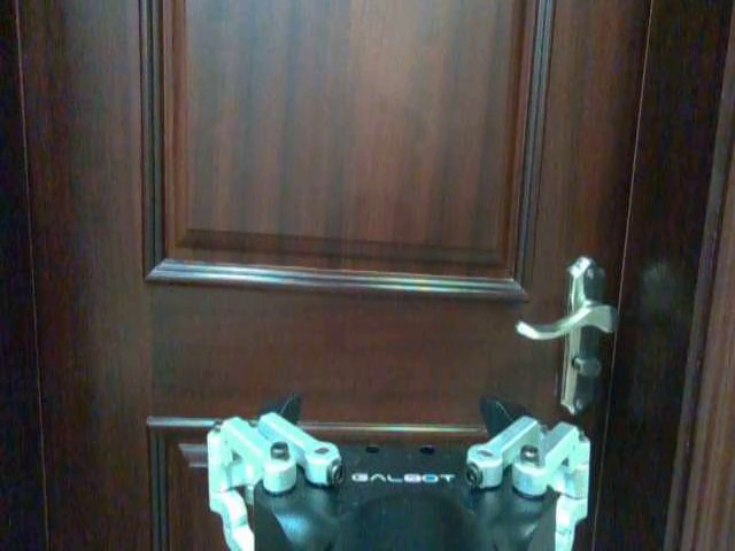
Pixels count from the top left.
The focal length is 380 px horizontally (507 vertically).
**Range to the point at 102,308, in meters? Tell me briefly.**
Close to 0.379 meters.

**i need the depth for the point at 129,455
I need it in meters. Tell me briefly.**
It's 0.399 meters away.

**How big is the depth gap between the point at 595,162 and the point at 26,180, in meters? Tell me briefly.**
About 0.057 meters further away.

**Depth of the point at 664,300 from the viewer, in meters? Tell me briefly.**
0.378 meters from the camera.

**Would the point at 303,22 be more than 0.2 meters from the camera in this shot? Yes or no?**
Yes.

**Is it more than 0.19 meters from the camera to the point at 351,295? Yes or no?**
Yes.

